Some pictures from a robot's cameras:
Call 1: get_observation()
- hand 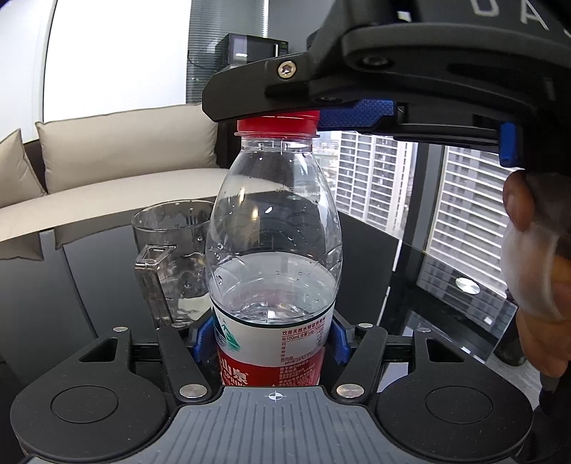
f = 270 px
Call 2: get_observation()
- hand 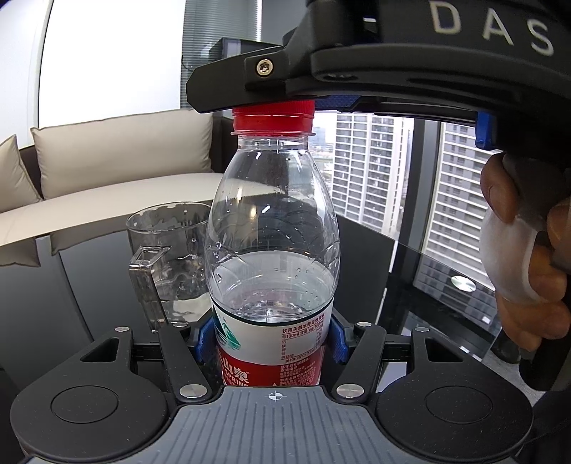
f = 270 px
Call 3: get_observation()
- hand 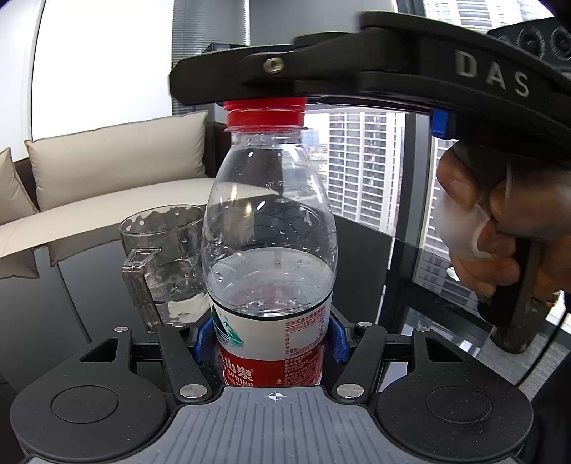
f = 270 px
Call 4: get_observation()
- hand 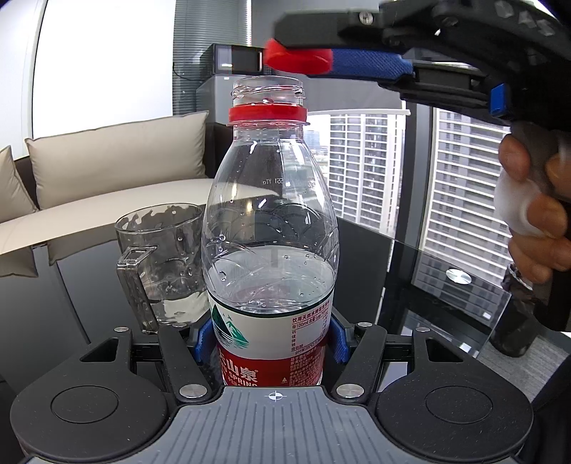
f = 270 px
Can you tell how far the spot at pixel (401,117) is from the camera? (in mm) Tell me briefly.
1138 mm from the camera.
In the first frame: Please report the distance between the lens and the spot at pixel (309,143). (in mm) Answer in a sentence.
I'd estimate 97 mm.
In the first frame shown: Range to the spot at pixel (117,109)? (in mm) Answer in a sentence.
The depth is 1292 mm.
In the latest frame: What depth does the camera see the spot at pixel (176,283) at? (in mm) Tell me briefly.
Estimated at 218 mm.
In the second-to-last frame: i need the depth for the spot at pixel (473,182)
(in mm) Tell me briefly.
About 101 mm from the camera.
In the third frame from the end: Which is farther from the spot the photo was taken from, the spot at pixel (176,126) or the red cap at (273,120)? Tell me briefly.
Looks like the spot at pixel (176,126).
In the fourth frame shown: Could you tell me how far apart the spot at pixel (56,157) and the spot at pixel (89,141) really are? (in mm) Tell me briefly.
Around 201 mm.
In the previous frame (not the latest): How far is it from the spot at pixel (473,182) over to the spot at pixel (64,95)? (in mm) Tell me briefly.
Looks like 1901 mm.
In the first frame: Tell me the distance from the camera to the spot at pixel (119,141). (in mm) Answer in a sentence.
I'd estimate 1112 mm.
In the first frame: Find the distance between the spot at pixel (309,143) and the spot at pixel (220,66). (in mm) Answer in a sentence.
My estimate is 2165 mm.
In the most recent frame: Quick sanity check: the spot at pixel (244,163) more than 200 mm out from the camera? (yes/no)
no
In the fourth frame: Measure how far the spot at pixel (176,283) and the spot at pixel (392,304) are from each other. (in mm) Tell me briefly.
Just about 217 mm.
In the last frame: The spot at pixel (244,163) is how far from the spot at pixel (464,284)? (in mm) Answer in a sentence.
They're about 333 mm apart.
